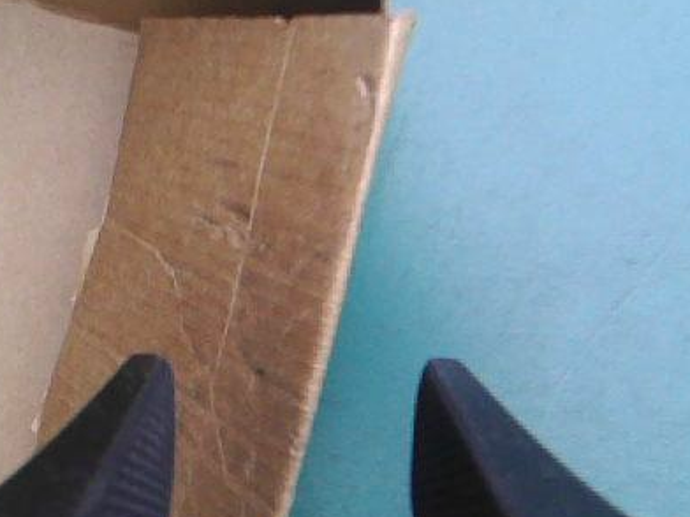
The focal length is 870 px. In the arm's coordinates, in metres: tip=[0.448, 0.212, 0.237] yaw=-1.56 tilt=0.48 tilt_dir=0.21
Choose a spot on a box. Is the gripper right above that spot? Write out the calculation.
Box: at (57, 108)
Spot straight below the gripper: (312, 383)
Error right in the image: about -0.089 m
Error up in the image: about 0.074 m
Image right, in the arm's axes = (cos(yaw), sin(yaw)) = (cos(-1.56), sin(-1.56)) = (0.011, -1.000)
Image up, in the arm's axes = (-sin(yaw), cos(yaw)) = (1.000, 0.011)
Move = error right * image right + error up * image up = -0.089 * (0.011, -1.000) + 0.074 * (1.000, 0.011) = (0.073, 0.090) m
Target = tip + move = (0.448, 0.212) + (0.073, 0.090) = (0.521, 0.302) m
Distance to move = sqrt(0.073^2 + 0.090^2) = 0.116 m
Lined up (within 0.02 m)? 0.116 >= 0.02, so no
